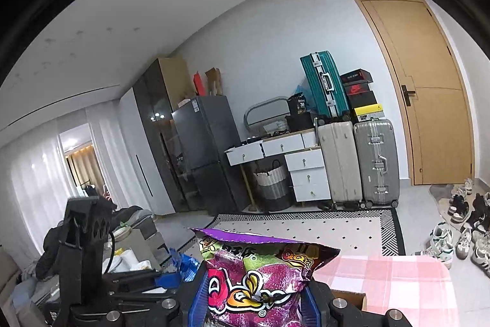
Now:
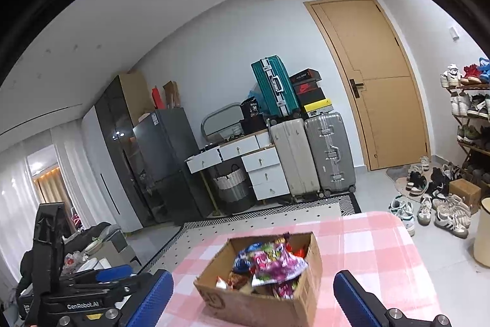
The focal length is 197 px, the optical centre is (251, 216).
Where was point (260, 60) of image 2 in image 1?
[310, 55]
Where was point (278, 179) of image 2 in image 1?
[320, 182]
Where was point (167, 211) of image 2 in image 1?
[202, 199]
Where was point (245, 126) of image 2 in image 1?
[291, 122]
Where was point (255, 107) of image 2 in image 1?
[303, 103]
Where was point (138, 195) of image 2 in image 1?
[173, 178]
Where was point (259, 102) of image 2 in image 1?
[307, 99]
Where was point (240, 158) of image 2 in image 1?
[283, 155]
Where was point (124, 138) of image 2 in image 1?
[162, 120]
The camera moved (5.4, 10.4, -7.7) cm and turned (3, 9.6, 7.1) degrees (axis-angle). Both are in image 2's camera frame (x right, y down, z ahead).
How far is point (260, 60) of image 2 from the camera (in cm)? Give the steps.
Match in image 1: (310, 55)
Lens distortion: too large to triangulate
Estimated depth: about 192.4 cm
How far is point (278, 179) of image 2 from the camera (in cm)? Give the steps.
Match in image 1: (320, 182)
Lens distortion: small
With the camera's turn undone = (320, 182) rotated by (-3, -9.6, -7.1) degrees = (281, 188)
Shift in y = 188 - 179 = 9 px, too small to triangulate
Estimated depth: about 250.0 cm
